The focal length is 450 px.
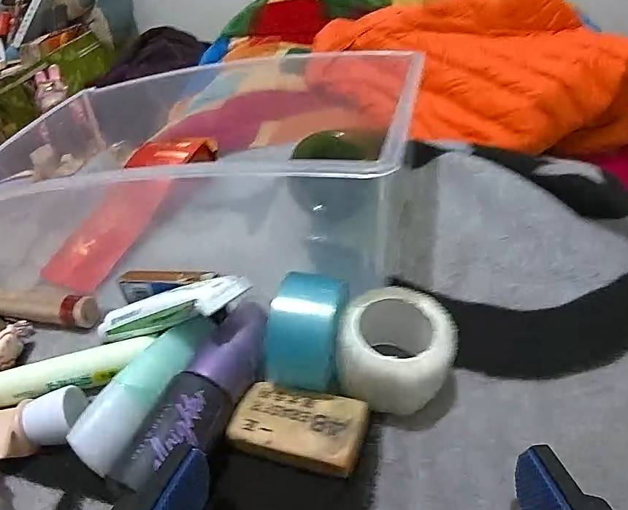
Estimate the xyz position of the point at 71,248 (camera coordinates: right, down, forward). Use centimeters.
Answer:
(-11.0, -0.7, 18.5)

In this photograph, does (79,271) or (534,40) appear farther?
(534,40)

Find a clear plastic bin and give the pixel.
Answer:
(2, 192)

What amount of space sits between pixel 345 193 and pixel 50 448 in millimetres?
146

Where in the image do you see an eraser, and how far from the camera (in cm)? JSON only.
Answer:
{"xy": [299, 426], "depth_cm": 13.0}

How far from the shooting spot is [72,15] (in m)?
1.50

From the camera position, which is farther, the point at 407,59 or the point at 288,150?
the point at 288,150

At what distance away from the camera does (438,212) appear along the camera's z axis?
0.763 ft

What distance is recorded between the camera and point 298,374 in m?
0.14

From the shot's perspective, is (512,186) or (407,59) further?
(407,59)

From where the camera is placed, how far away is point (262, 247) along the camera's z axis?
0.522ft

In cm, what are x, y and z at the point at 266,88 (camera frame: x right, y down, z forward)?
(-3.2, -10.9, 27.9)

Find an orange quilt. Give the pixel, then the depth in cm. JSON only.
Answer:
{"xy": [506, 62], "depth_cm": 45.6}

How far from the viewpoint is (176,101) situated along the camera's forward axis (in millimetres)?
298

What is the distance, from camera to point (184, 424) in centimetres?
12.2

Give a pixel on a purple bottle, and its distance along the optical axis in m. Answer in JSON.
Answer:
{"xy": [199, 404], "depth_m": 0.128}

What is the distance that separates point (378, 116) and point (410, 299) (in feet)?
0.53

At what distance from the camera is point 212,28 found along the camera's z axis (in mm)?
1706

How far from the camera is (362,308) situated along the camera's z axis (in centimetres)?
14.6

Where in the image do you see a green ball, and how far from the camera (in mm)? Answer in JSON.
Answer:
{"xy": [336, 149], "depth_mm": 197}

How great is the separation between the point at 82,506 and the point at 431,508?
0.388ft

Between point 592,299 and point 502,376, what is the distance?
6.1cm
